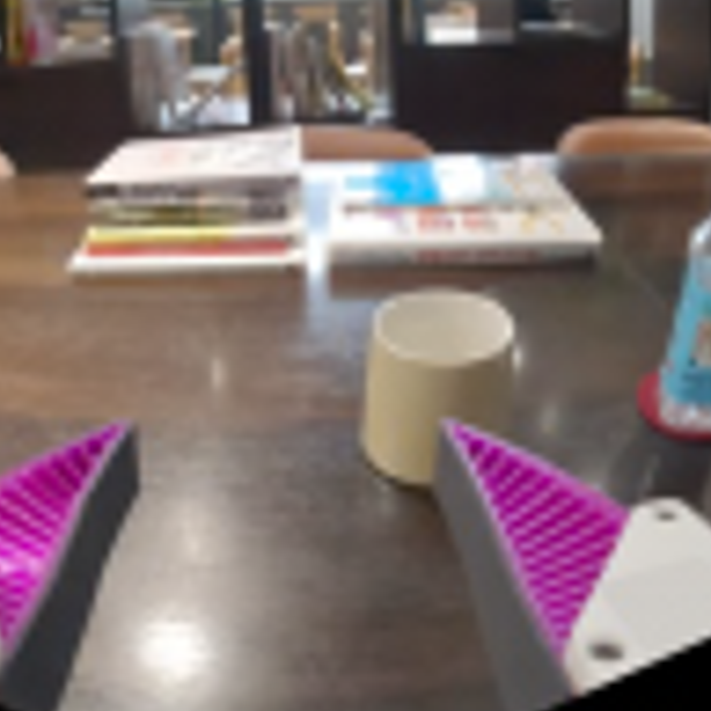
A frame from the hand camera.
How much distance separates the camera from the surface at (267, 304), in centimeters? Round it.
57 cm
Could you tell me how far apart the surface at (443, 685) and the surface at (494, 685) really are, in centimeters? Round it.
2 cm
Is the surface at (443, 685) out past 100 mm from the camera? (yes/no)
Yes
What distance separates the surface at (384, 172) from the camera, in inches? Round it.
31 in
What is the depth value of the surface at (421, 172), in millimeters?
773 mm
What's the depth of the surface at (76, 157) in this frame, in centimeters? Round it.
167 cm
